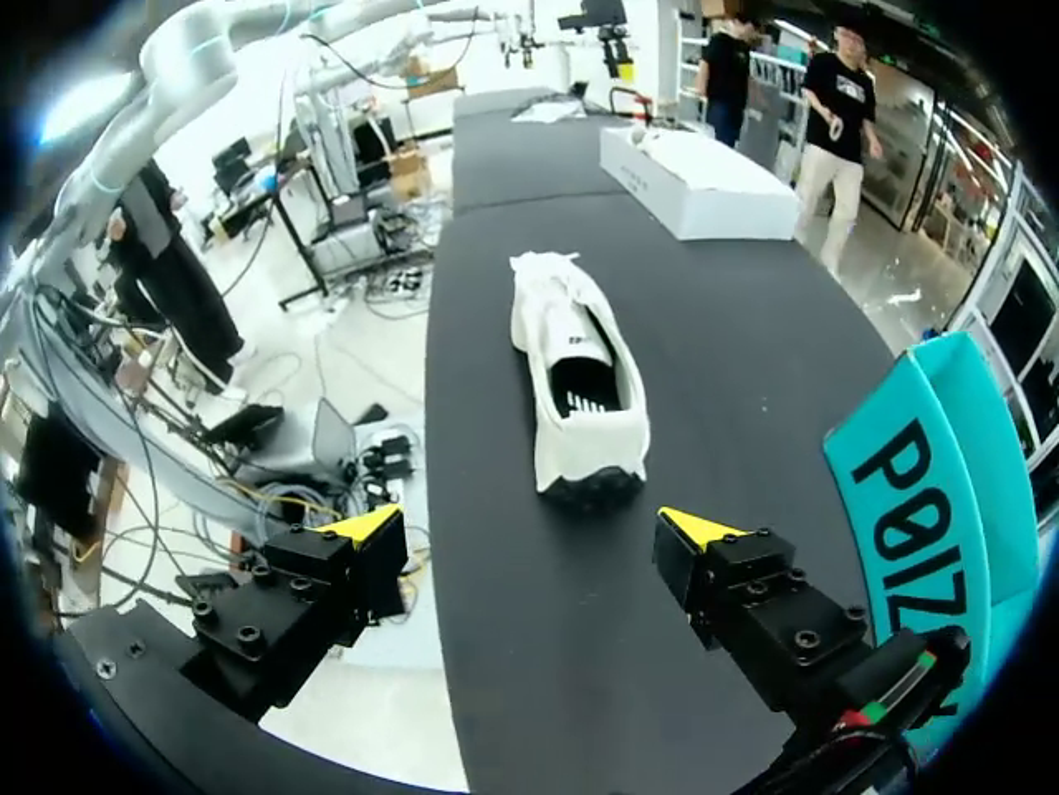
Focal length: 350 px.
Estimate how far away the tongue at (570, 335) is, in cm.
29.3
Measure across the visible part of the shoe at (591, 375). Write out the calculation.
Actual span ≈ 7.9 cm
Edge pixels: (532, 385), (635, 368)
Apparent span = √((635 − 532)² + (385 − 368)²) = 104 px
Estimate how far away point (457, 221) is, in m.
0.589
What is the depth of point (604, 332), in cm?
29.5
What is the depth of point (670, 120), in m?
3.586
